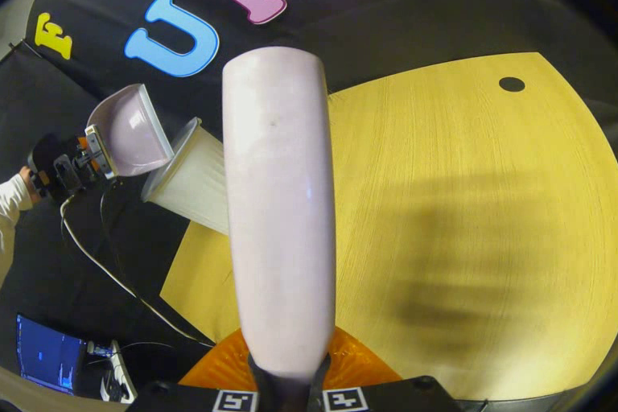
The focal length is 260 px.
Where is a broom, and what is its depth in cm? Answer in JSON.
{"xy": [280, 209], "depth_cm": 8.4}
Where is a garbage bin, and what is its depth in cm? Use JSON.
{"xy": [191, 181], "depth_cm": 44.9}
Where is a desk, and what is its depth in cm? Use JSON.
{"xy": [473, 241], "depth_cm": 25.9}
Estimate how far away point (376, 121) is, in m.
0.484
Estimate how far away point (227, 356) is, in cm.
9.3
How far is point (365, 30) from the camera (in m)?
0.415
